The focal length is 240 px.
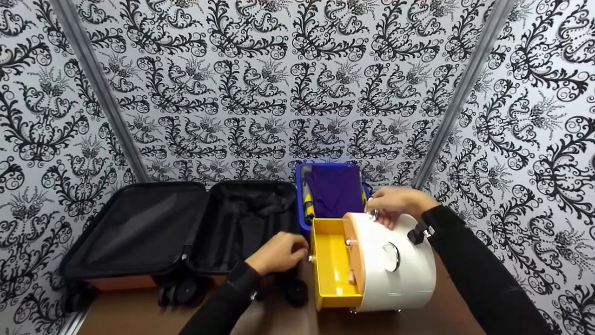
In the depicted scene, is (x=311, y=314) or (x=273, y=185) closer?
(x=311, y=314)

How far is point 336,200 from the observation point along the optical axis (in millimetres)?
889

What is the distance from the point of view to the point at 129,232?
0.753 metres

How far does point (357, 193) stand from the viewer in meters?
0.938

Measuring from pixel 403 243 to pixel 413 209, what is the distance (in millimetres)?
84

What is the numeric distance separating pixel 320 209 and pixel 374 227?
9.61 inches

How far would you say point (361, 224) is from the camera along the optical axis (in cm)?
60.2

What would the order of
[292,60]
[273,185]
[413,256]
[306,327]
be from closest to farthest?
[413,256]
[306,327]
[292,60]
[273,185]

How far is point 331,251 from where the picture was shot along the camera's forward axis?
0.712 meters

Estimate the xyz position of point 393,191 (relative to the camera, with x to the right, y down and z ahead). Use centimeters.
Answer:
(23.4, 6.2, 58.3)

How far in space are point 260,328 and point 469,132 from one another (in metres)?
0.895

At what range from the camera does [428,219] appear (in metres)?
0.513

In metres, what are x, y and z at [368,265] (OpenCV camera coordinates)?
(0.161, 0.221, 0.538)

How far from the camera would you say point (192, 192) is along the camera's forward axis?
0.872m

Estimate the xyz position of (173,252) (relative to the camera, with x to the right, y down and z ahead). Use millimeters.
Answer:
(-345, 245, 683)

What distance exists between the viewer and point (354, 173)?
1.001m

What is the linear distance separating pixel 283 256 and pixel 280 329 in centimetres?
21.9

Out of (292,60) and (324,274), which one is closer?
(324,274)

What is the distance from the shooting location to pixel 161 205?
833mm

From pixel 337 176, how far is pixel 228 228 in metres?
0.452

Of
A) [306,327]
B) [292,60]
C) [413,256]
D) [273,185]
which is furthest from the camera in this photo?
[273,185]

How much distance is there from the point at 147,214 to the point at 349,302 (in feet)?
2.245

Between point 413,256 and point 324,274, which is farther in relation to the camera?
point 324,274
